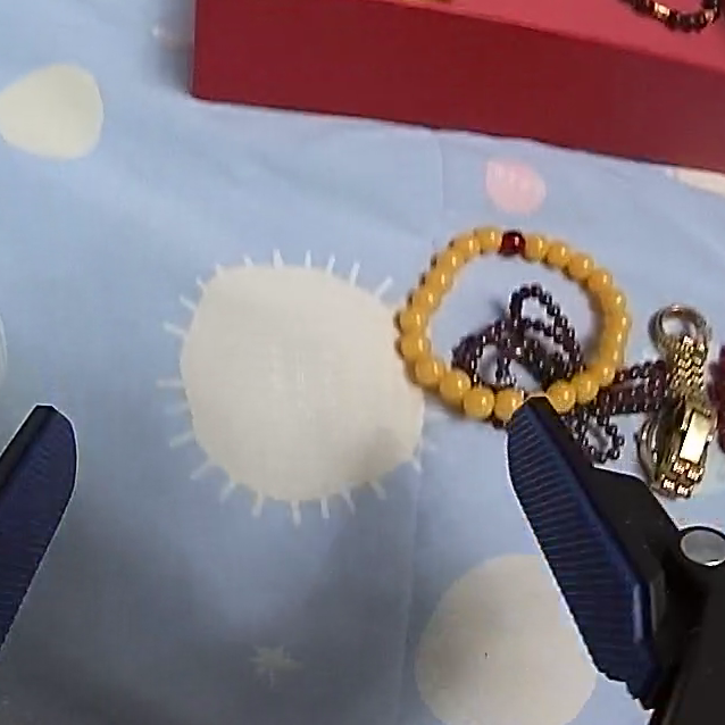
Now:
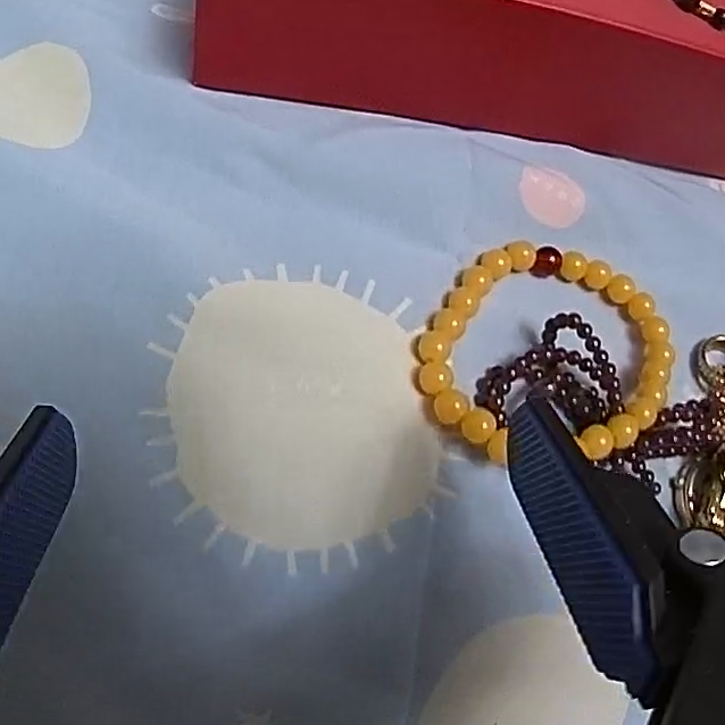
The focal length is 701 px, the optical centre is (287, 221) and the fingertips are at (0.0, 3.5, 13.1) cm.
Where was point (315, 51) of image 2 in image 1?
[300, 66]
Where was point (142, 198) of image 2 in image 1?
[153, 199]
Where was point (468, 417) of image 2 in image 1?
[445, 378]
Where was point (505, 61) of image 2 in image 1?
[468, 69]
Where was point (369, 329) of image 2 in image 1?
[355, 306]
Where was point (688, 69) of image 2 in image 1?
[641, 70]
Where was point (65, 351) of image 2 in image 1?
[90, 335]
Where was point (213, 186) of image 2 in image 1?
[215, 188]
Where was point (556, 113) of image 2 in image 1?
[519, 112]
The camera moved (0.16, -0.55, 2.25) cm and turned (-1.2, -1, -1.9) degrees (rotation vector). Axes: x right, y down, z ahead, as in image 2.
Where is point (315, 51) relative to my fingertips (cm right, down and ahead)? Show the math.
In image 1: (300, 66)
Lens distortion: small
With the camera's turn undone = (300, 66) rotated by (1.2, 1, 1.9) degrees = (318, 51)
Disparity in x = 318 − 315 = 3 px, too small to triangulate
Depth by eye ≈ 16.3 cm
Right of the camera = (x − centre x) × depth / focal length = (315 − 287) × 16.3 / 701 = 0.7 cm
Down from the camera = (y − centre y) × depth / focal length = (51 − 221) × 16.3 / 701 = -4.0 cm
Offset = (right, down, depth) − fingertips = (0.7, -4.0, 16.3) − (0.0, 3.5, 13.1) = (0.7, -7.5, 3.2) cm
Between the fingers? no
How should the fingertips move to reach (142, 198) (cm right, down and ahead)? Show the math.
In image 1: (153, 199)
Lens distortion: small
With the camera's turn undone = (153, 199) rotated by (1.2, 1, 1.9) degrees = (167, 180)
Disparity in x = 167 − 142 = 25 px
Pixels from centre = 167 − 287 = -120 px
Depth = (focal length × move right − pixels from centre × move ahead) / disparity = (701 × 0.16 − (-120) × 2.25) / 25 = (112.16 − (-270)) / 25 = 382.16 / 25 = 15.3 cm
Right of the camera = (x − centre x) × depth / focal length = (142 − 287) × 15.3 / 701 = -3.2 cm
Down from the camera = (y − centre y) × depth / focal length = (198 − 221) × 15.3 / 701 = -0.5 cm
Offset = (right, down, depth) − fingertips = (-3.2, -0.5, 15.3) − (0.0, 3.5, 13.1) = (-3.2, -4.0, 2.2) cm
Between the fingers? no
